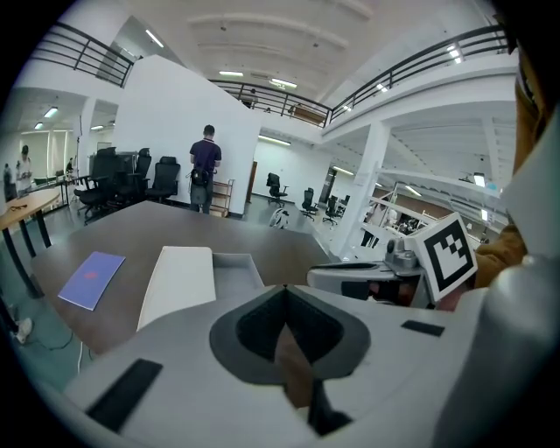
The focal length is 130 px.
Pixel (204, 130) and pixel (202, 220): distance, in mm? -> Close to 1772 millimeters.
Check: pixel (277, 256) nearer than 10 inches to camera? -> no
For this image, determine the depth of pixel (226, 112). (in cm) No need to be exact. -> 202 centimeters or so.
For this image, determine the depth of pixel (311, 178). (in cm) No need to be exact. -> Estimated at 512 centimeters.
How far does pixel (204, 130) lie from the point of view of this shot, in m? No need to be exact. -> It's roughly 1.58 meters from the lens.
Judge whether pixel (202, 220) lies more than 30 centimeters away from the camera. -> yes
